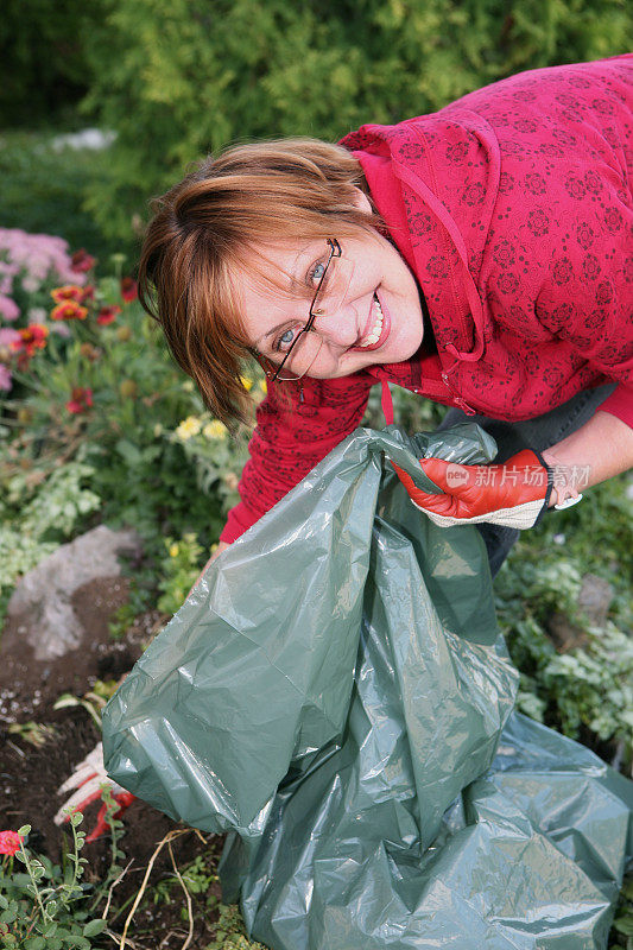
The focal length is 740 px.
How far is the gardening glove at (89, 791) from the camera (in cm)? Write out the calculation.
Endpoints: (101, 743), (87, 842)
True size ≈ 22.3 cm
Size in pixels = √((101 − 87)² + (842 − 743)²) = 100 px
Depth = focal length × true size ÷ size in pixels = 740 × 22.3 ÷ 100 = 165.0 cm
